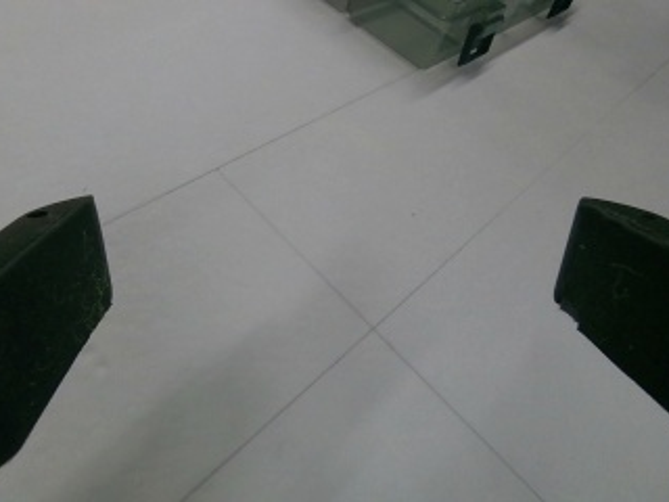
Which is at a greater distance from the camera, the spot at pixel 356,482 or the spot at pixel 151,65? Use a full sentence.
Answer: Seen from the camera, of the spot at pixel 356,482 and the spot at pixel 151,65 the further one is the spot at pixel 151,65.
I'm wondering how far the spot at pixel 312,477 is from the spot at pixel 356,482. (in inches) Use a full sentence.
Answer: The real-world distance between the spot at pixel 356,482 and the spot at pixel 312,477 is approximately 0.5 inches.
Depth comparison between the spot at pixel 667,212 and the spot at pixel 523,270: which is farther? Use a full sentence.
Answer: Of the spot at pixel 667,212 and the spot at pixel 523,270, the one farther from the camera is the spot at pixel 667,212.
what is distance of the spot at pixel 82,47 to the camera
(in inches) Use a full sentence.
Answer: In this image, the depth of the spot at pixel 82,47 is roughly 8.4 inches.
If you stretched a string from the spot at pixel 82,47 straight to the spot at pixel 295,413, how long would it be? (in inches) Use a full sentence.
Answer: The Euclidean distance from the spot at pixel 82,47 to the spot at pixel 295,413 measures 7.9 inches.
Please estimate how far the spot at pixel 151,65 lies from the spot at pixel 667,212. (in inches) Use a full sentence.
Answer: Taking depth into account, the spot at pixel 151,65 and the spot at pixel 667,212 are 10.7 inches apart.
depth from camera for the spot at pixel 312,477
(in inches) Use a full sentence.
Answer: The camera is separated from the spot at pixel 312,477 by 5.2 inches.
